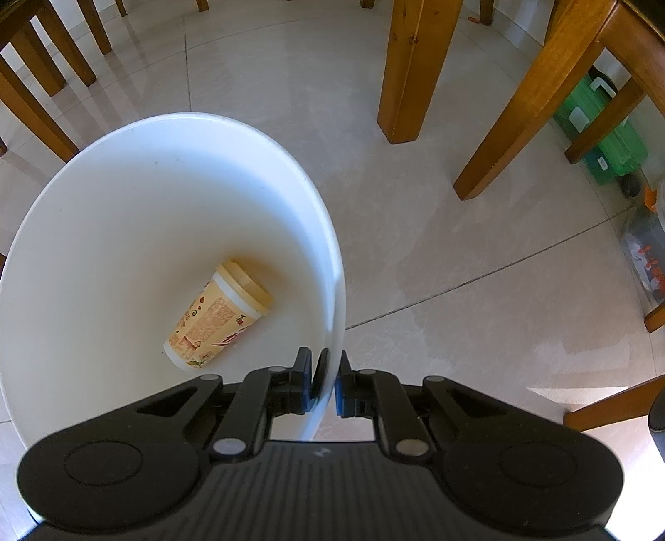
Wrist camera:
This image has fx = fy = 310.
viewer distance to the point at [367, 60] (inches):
18.7
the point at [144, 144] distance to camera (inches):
4.9
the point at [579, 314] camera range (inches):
14.8
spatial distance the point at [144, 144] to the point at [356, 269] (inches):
10.8
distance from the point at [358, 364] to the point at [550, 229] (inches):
14.8
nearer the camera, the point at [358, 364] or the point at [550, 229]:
point at [358, 364]
